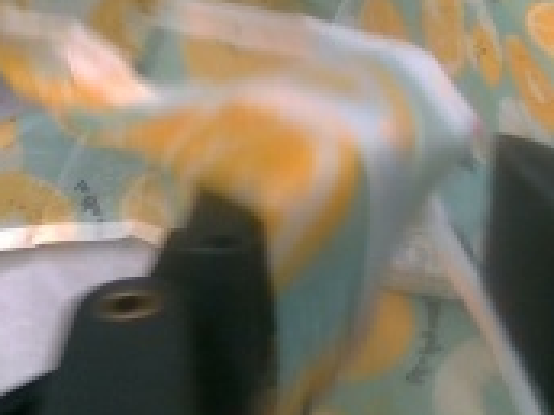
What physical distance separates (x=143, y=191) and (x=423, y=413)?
0.127 meters

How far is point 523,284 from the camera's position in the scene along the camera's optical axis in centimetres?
9.0

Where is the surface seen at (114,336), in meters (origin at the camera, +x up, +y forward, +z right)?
(-0.012, 0.068, -0.015)

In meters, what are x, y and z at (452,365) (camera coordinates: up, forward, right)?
(-0.052, 0.228, 0.058)

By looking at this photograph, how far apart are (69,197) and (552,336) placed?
0.691ft

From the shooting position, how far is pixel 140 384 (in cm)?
6.2

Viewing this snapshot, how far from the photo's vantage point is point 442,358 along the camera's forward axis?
23.0cm

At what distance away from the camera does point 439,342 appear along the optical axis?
23.3 centimetres

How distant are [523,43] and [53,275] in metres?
0.238

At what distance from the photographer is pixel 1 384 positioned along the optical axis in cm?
22.1

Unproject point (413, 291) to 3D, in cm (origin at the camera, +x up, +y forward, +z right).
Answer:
(-2.9, 24.6, 4.9)

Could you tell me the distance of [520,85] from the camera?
313 millimetres

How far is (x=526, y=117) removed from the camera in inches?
11.81

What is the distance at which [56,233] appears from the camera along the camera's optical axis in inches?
9.97

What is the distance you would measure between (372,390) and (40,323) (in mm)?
109

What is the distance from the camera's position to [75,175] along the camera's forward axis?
0.268m
